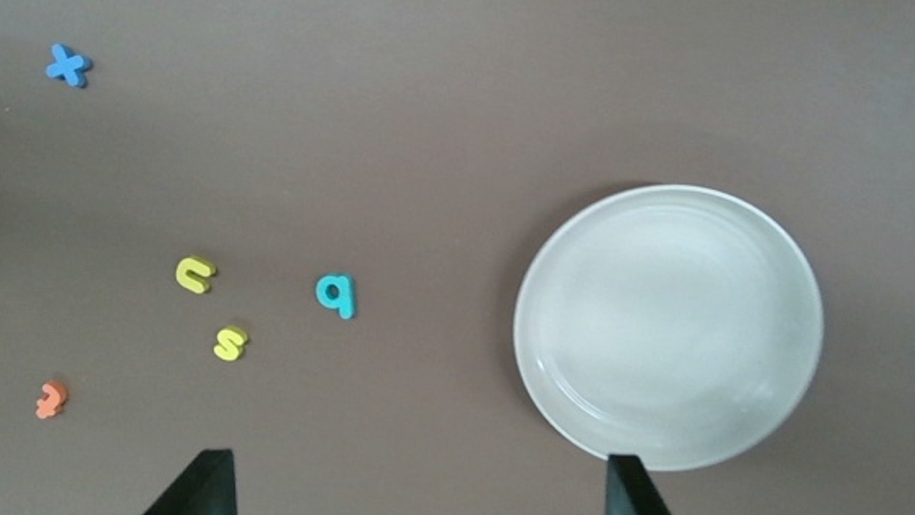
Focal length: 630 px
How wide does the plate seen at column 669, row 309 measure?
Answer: It measures about 20.0 centimetres.
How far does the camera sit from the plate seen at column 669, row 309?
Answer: Its depth is about 43.3 centimetres.
